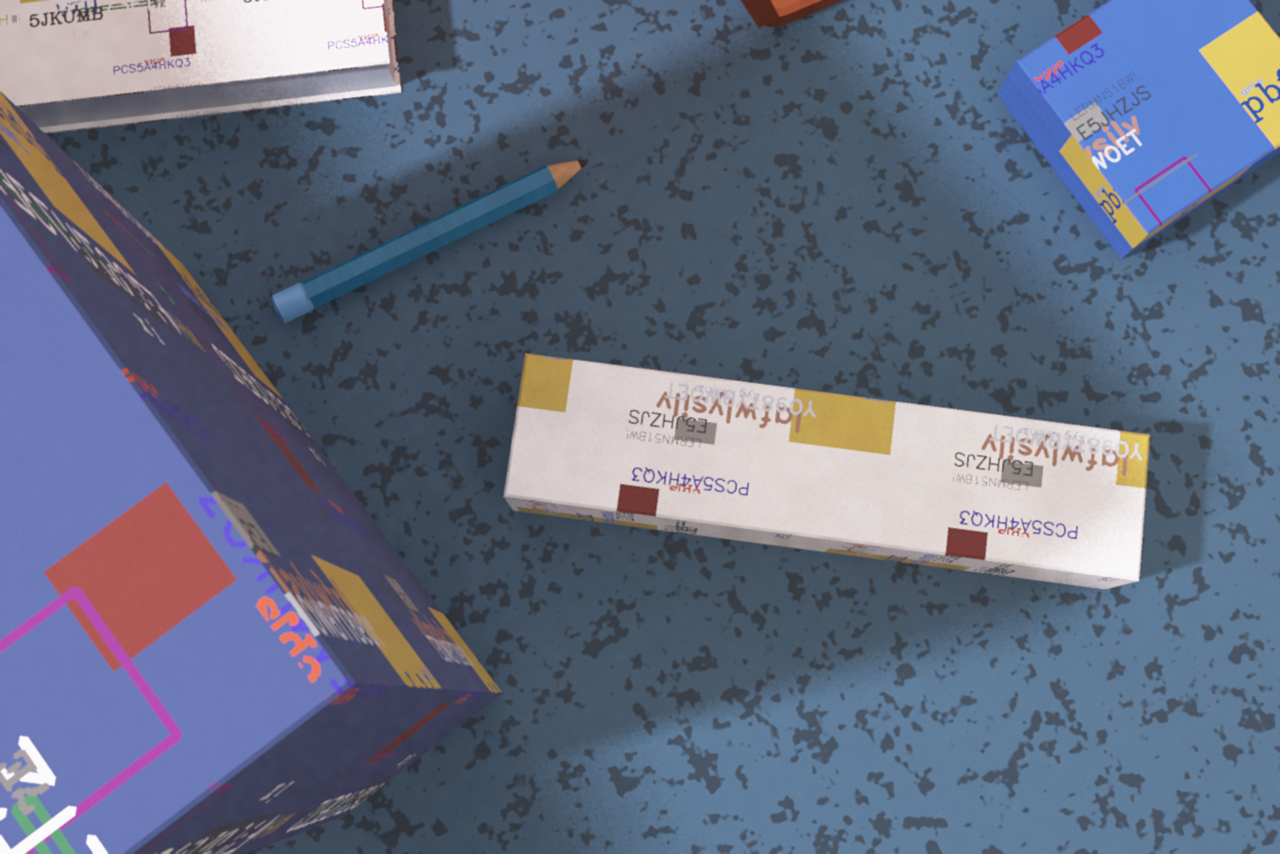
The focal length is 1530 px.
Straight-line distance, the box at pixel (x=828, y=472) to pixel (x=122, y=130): 26.7 cm.
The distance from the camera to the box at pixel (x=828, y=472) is 46.3 cm.
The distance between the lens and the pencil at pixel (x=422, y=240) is 50.4 cm.
